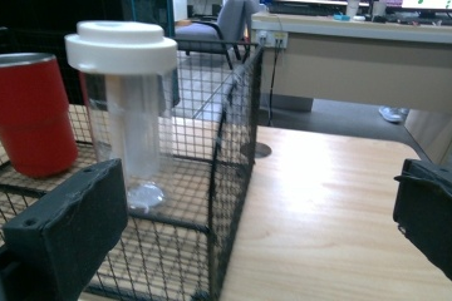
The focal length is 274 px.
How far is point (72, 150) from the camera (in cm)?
34.3
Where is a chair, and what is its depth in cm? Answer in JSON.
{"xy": [222, 24], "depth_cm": 322.1}
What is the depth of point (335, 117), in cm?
215.1
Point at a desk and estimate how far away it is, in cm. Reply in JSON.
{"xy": [373, 61], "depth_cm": 141.9}
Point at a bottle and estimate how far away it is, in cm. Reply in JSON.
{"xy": [127, 118], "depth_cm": 21.8}
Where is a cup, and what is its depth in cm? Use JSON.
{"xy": [30, 113], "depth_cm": 28.7}
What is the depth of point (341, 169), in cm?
38.5
